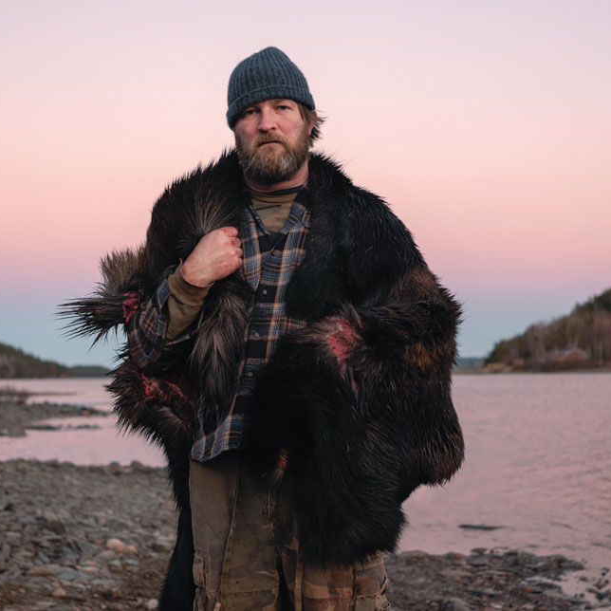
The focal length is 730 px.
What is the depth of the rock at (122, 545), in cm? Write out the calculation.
Opposite edges: (106, 541), (136, 552)
Real span: about 34.3 cm
Apparent span = sqrt((136 - 106)^2 + (552 - 541)^2) = 32 px
Distance = focal length * real span / apparent span = 730 * 34.3 / 32 = 782.5 cm
